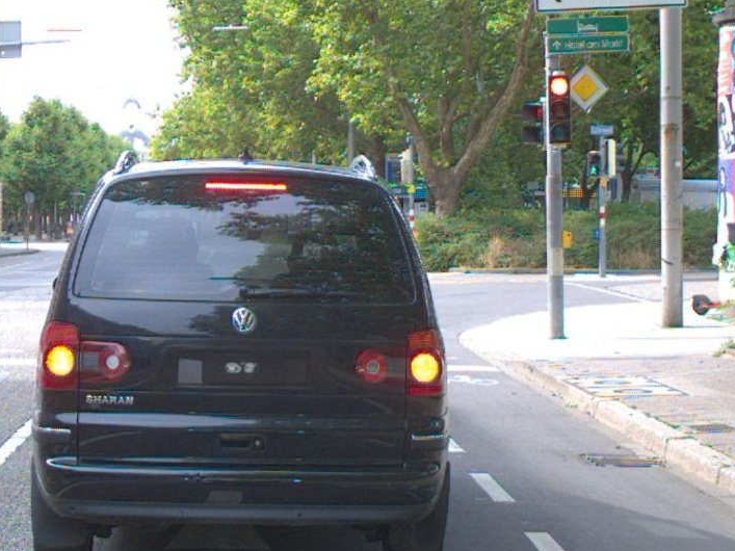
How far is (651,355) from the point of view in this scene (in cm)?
1718

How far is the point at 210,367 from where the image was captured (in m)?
6.43

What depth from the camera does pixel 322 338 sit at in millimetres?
6490

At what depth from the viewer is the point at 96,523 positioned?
21.6 ft

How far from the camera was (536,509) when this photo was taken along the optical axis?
29.7ft

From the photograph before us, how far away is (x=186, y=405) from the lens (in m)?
6.37

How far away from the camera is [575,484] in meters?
9.98

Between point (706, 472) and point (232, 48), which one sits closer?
point (706, 472)

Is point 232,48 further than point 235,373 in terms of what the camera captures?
Yes

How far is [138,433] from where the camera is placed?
650 centimetres

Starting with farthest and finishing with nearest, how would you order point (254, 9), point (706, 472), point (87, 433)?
point (254, 9), point (706, 472), point (87, 433)

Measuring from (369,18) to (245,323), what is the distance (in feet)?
130

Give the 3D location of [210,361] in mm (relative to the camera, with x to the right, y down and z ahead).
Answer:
(-604, 312, 6424)

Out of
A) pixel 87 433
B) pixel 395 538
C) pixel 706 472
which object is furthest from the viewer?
pixel 706 472

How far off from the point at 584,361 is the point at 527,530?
28.7 ft

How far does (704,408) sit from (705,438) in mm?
1483

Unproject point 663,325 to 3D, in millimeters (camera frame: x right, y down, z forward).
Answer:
(3819, 613, 22007)

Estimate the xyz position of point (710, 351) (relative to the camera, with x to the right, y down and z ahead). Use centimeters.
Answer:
(348, 74, 1735)

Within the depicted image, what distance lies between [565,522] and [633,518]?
15.0 inches

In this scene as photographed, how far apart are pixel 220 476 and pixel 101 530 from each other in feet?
3.59

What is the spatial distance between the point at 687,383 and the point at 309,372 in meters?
8.87

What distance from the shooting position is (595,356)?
57.7ft

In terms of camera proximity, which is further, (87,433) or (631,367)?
(631,367)
